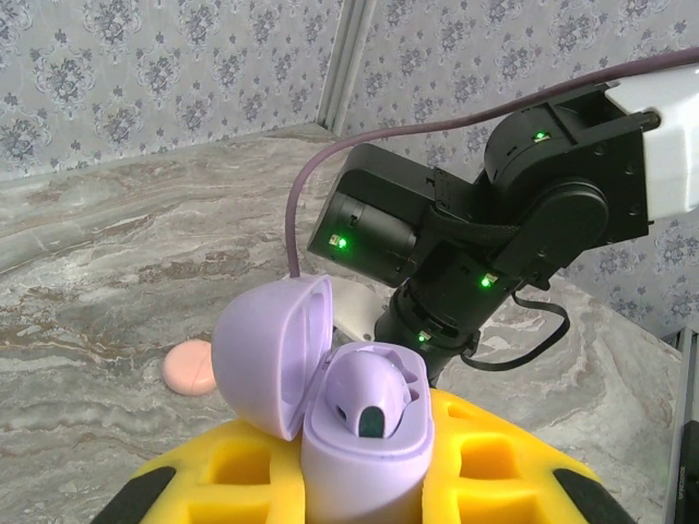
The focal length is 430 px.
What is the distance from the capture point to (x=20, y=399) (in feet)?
1.02

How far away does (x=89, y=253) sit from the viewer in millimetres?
431

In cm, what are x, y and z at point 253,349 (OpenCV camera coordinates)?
(-1.4, 1.2, 6.1)

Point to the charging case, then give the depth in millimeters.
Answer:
[365,448], 58 millimeters

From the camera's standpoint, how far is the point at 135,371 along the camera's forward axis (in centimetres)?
35.1

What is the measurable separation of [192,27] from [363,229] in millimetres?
505

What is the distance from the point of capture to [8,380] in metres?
0.32

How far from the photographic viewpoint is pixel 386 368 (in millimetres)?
67

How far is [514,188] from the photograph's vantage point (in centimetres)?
20.5

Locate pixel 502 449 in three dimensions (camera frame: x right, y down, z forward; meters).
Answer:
(0.024, 0.030, 0.069)

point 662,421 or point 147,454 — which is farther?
point 662,421

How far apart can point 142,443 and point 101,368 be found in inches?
3.02

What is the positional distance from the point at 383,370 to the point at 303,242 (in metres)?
0.48

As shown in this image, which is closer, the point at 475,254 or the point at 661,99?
the point at 661,99

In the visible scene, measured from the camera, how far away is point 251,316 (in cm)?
6.5

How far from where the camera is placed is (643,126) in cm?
18.6

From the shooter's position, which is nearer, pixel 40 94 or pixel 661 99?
pixel 661 99

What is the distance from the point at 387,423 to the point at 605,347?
0.59 m
